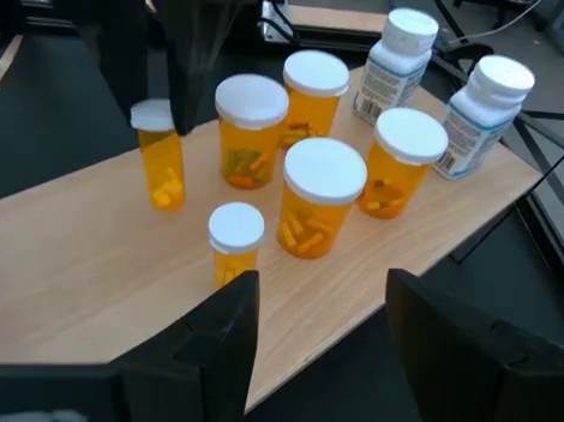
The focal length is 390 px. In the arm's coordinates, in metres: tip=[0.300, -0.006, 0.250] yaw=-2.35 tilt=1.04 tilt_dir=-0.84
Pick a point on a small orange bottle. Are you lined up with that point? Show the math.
Small orange bottle: at (235, 240)
Going straight down, the gripper lands at: (281, 396)
Gap right in the picture ≈ -0.027 m
Gap up in the picture ≈ 0.052 m
Picture right, in the arm's axes = (cos(yaw), sin(yaw)) = (cos(-2.35), sin(-2.35)) = (-0.703, -0.711)
Picture up, in the arm's axes = (-sin(yaw), cos(yaw)) = (0.711, -0.703)
Move = gap right × picture right + gap up × picture up = -0.027 × (-0.703, -0.711) + 0.052 × (0.711, -0.703) = (0.056, -0.017) m
Target = tip + move = (0.300, -0.006) + (0.056, -0.017) = (0.356, -0.023) m
Length of the move = √(0.056² + (-0.017)²) = 0.059 m
Lined up (within 0.02 m)? 0.059 ≥ 0.02, so no
